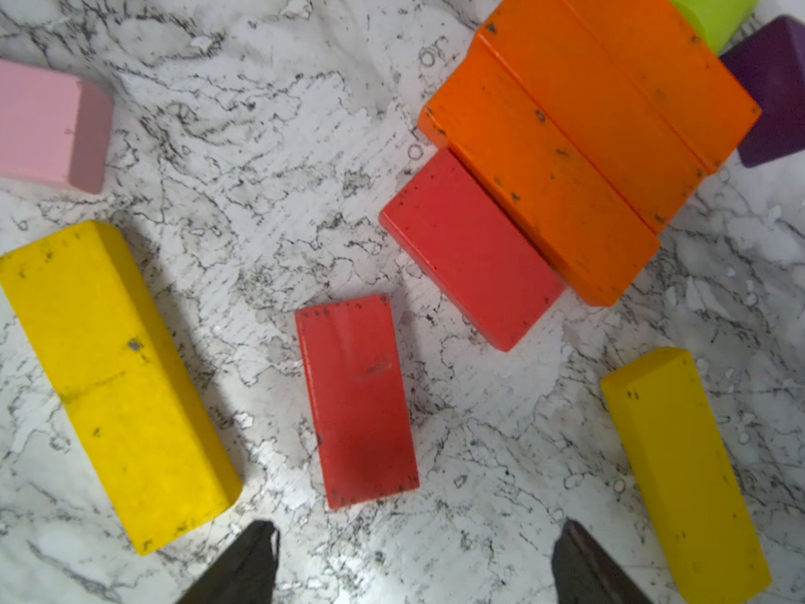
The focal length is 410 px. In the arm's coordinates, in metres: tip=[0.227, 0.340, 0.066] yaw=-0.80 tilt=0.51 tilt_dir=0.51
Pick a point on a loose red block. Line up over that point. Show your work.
Loose red block: pixel (357, 402)
Going straight down, the gripper lands at: (404, 488)
Gap right in the image ≈ -0.015 m
Gap up in the image ≈ 0.026 m
Image right, in the arm's axes = (cos(yaw), sin(yaw)) = (cos(-0.80), sin(-0.80)) = (0.697, -0.717)
Image up, in the arm's axes = (-sin(yaw), cos(yaw)) = (0.717, 0.697)
Move = gap right * image right + gap up * image up = -0.015 * (0.697, -0.717) + 0.026 * (0.717, 0.697) = (0.008, 0.029) m
New position = tip + move = (0.227, 0.340) + (0.008, 0.029) = (0.235, 0.369) m
Distance to move = sqrt(0.008^2 + 0.029^2) = 0.030 m
Already lined up (within 0.02 m)? 0.030 >= 0.02, so no
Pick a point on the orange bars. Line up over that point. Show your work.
Orange bars: pixel (588, 133)
Going straight down, the gripper lands at: (404, 488)
Gap right in the image ≈ 0.061 m
Gap up in the image ≈ 0.111 m
Image right, in the arm's axes = (cos(yaw), sin(yaw)) = (cos(-0.80), sin(-0.80)) = (0.697, -0.717)
Image up, in the arm's axes = (-sin(yaw), cos(yaw)) = (0.717, 0.697)
Move = gap right * image right + gap up * image up = 0.061 * (0.697, -0.717) + 0.111 * (0.717, 0.697) = (0.122, 0.034) m
New position = tip + move = (0.227, 0.340) + (0.122, 0.034) = (0.349, 0.374) m
Distance to move = sqrt(0.122^2 + 0.034^2) = 0.127 m
Already lined up (within 0.02 m)? 0.127 >= 0.02, so no
